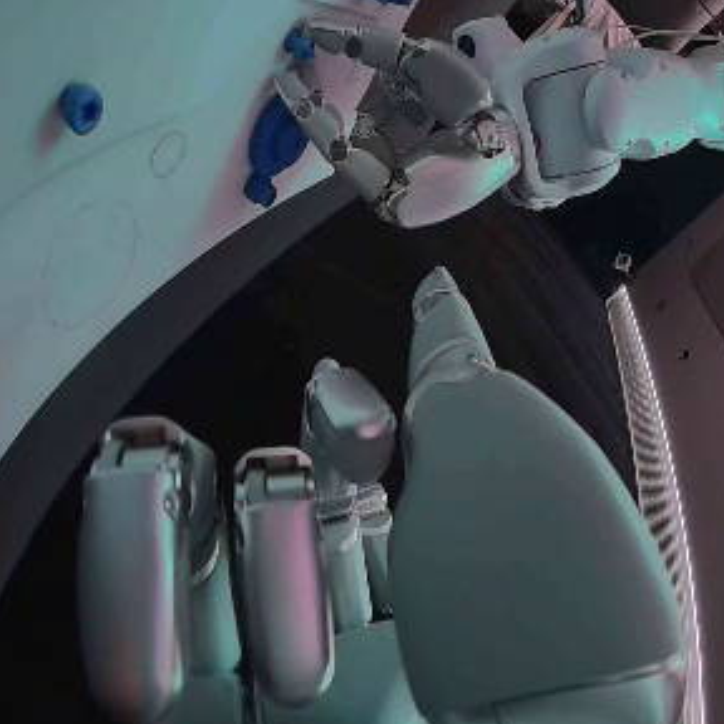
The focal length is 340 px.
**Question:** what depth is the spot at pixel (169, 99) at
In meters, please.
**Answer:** 0.14 m

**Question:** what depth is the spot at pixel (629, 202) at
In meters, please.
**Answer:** 2.07 m

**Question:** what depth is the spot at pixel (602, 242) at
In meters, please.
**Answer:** 2.25 m

